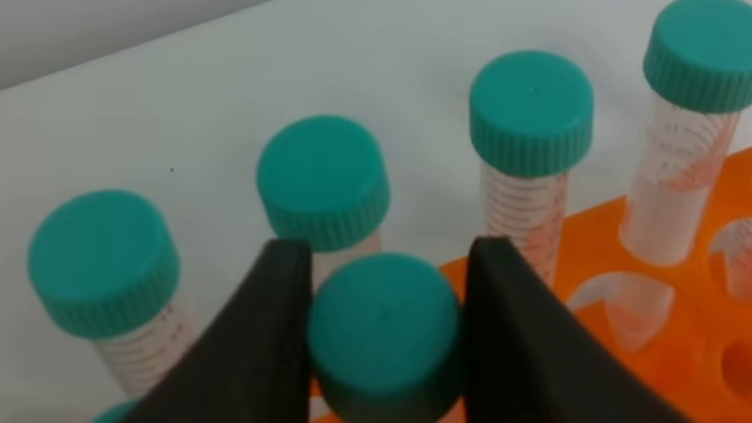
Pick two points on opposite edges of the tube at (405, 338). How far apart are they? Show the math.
Physical size ≈ 1.9 cm
Opposite edges: (307, 338), (460, 338)
Size in pixels = 460 - 307 = 153 px
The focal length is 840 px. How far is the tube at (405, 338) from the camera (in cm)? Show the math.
Depth = focal length * physical size / size in pixels = 840 * 1.9 / 153 = 10.4 cm
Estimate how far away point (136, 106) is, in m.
0.332
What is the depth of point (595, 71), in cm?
33.2
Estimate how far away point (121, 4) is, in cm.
36.1
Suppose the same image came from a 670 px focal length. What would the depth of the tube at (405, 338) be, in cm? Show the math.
Depth = focal length * physical size / size in pixels = 670 * 1.9 / 153 = 8.3 cm
